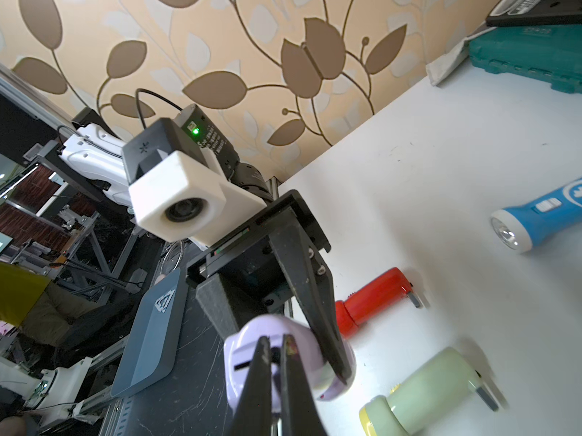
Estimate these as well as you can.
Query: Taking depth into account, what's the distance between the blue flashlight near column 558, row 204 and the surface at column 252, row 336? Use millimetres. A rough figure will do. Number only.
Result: 336
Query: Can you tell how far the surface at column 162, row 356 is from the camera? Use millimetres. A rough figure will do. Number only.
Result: 517
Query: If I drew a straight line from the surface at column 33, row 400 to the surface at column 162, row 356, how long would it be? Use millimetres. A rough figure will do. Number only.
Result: 487
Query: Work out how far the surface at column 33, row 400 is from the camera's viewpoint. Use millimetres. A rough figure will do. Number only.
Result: 640
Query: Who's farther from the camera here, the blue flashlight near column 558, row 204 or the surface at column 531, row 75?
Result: surface at column 531, row 75
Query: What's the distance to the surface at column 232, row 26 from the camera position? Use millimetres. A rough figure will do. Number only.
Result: 488
